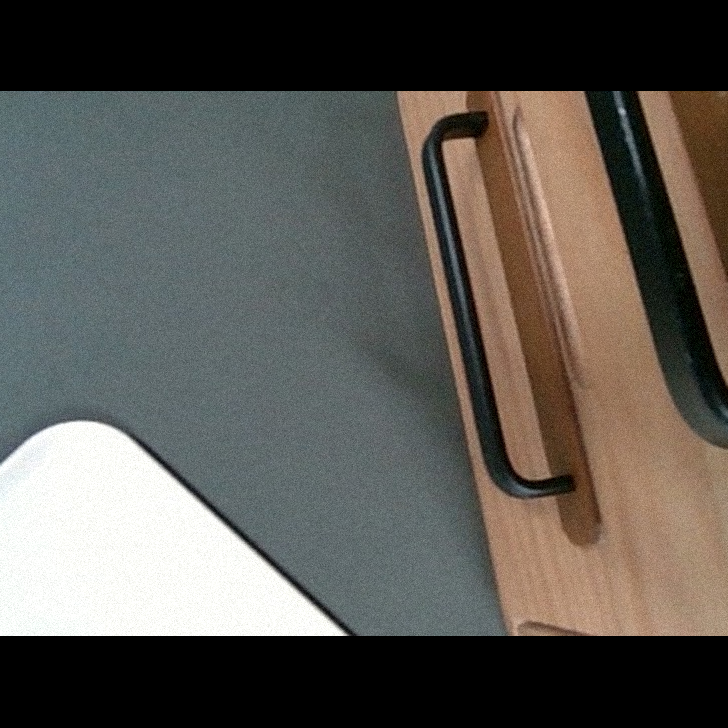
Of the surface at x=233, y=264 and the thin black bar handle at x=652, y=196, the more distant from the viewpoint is the surface at x=233, y=264.
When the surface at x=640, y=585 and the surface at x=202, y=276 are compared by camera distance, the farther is the surface at x=202, y=276.
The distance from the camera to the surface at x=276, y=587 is 39.9 centimetres.
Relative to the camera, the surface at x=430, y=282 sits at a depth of 45.8 centimetres.
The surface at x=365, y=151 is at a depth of 47.0 centimetres.
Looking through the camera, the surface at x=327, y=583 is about 40.9 centimetres away.
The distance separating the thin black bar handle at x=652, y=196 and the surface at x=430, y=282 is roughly 28.9 centimetres.
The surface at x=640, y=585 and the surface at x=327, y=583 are 18.6 centimetres apart.
